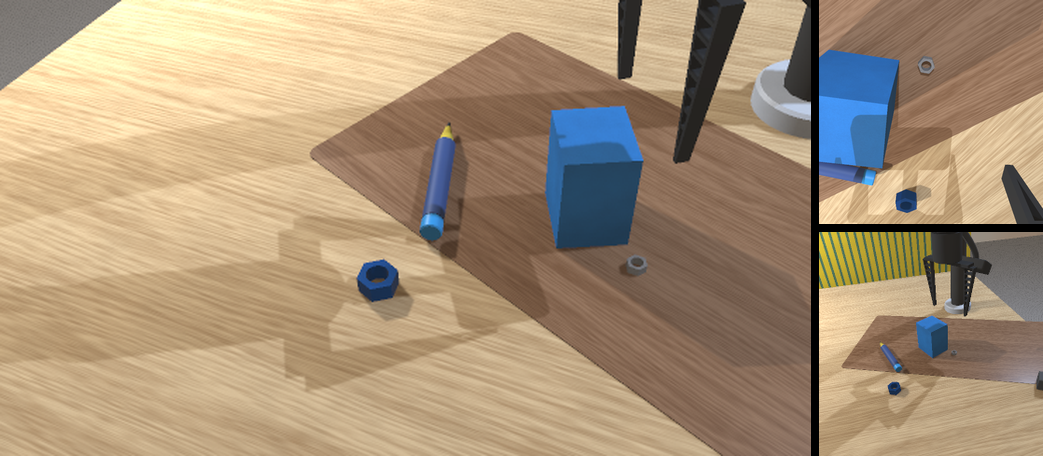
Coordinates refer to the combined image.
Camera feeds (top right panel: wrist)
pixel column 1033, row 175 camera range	282 mm
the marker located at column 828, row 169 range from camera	245 mm
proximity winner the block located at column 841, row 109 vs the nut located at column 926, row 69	the block
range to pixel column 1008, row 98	223 mm
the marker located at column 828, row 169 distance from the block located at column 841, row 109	143 mm
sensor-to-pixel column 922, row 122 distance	234 mm
